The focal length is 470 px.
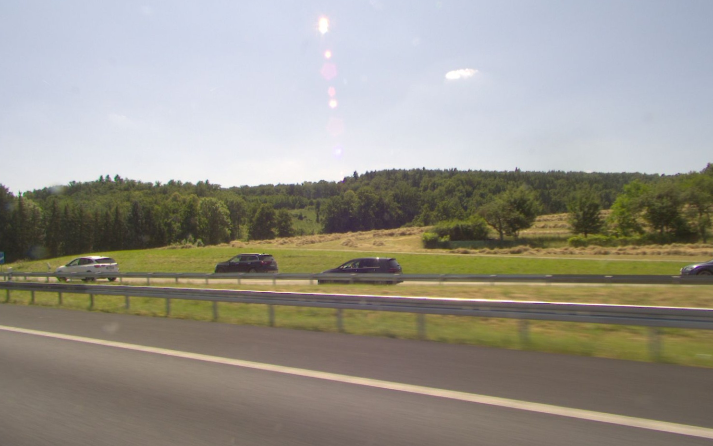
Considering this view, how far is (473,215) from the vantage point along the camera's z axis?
5603cm

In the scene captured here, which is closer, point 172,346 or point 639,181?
point 172,346

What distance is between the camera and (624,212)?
57.7 m

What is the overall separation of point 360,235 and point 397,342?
224 ft

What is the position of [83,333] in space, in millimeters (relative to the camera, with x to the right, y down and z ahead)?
(-5768, 2237, 9714)

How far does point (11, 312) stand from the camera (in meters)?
13.7

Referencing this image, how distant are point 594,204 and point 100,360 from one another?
59.9 m

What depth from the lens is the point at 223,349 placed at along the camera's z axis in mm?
7980

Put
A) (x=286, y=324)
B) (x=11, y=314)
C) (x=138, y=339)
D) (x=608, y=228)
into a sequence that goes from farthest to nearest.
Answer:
(x=608, y=228), (x=11, y=314), (x=286, y=324), (x=138, y=339)

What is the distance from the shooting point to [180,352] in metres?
7.64

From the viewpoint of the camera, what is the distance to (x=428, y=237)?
5550cm

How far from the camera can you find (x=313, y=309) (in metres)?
13.1

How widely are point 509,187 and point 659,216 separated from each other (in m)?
18.6

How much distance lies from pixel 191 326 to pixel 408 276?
35.6 ft

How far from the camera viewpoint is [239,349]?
7.97m

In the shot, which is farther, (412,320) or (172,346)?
(412,320)

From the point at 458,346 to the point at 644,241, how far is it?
55194 millimetres

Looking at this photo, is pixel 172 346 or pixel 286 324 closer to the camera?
pixel 172 346

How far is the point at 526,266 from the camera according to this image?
37896mm

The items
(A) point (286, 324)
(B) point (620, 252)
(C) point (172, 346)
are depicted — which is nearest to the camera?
(C) point (172, 346)

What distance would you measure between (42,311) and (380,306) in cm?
1114

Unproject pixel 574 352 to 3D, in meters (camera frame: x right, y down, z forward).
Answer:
(3.60, 2.06, 7.72)

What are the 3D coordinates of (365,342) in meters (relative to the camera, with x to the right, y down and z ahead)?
(0.17, 2.15, 8.69)
